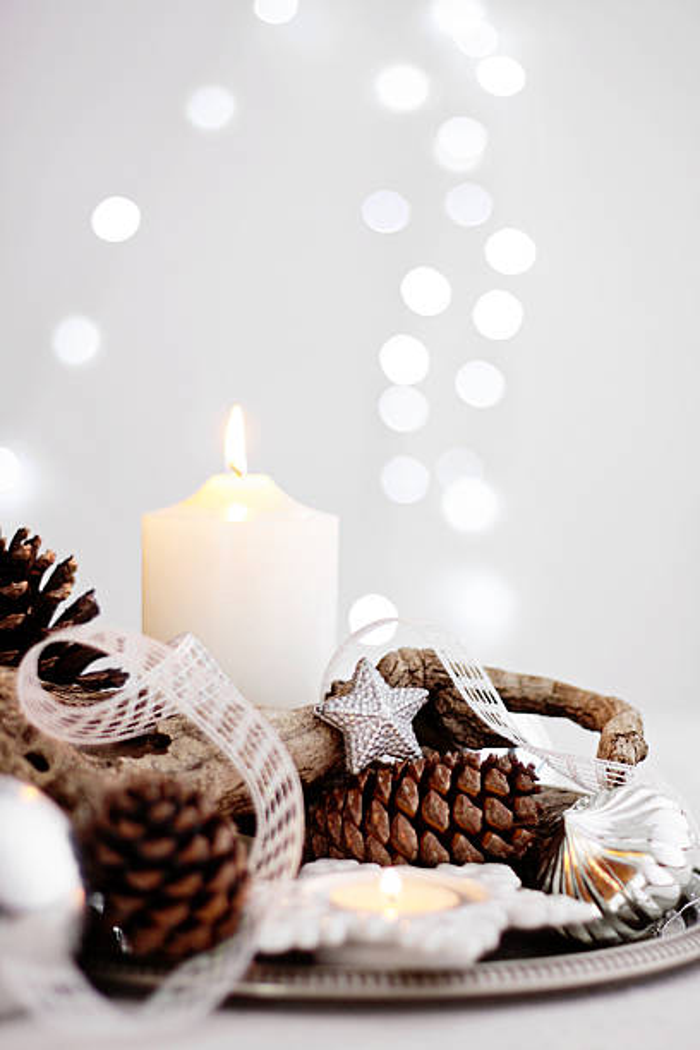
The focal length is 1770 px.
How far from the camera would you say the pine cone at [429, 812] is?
The depth is 57.1 centimetres.

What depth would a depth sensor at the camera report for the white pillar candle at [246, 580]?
About 64.6 centimetres.

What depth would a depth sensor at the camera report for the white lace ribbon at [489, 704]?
About 61.5 centimetres.

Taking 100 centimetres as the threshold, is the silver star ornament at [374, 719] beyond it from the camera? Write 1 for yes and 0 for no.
0

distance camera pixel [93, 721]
The depth is 57.3 centimetres.

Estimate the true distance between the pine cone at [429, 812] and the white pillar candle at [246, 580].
Roughly 12.2 centimetres.

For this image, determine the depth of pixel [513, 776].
About 57.9 centimetres from the camera.

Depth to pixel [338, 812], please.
I'd say 58.2 centimetres.

